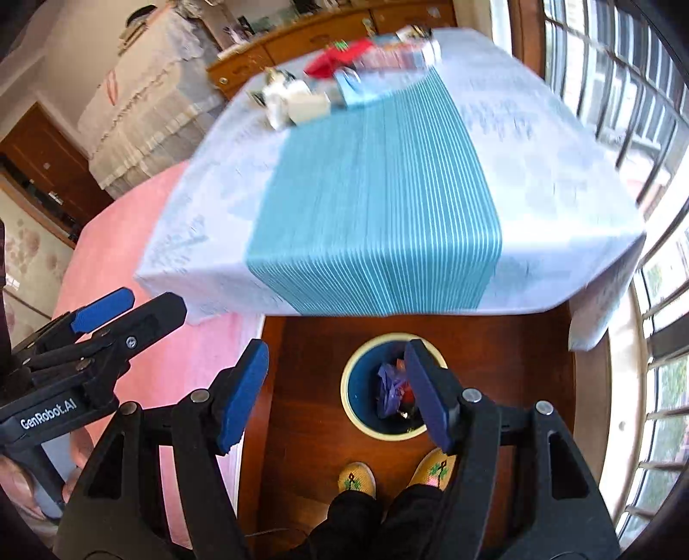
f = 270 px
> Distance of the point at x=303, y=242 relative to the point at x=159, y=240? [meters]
0.282
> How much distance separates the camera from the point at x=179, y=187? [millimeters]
416
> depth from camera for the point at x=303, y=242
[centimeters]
24.1
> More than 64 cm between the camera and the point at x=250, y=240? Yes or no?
no
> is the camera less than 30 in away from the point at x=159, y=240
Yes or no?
yes
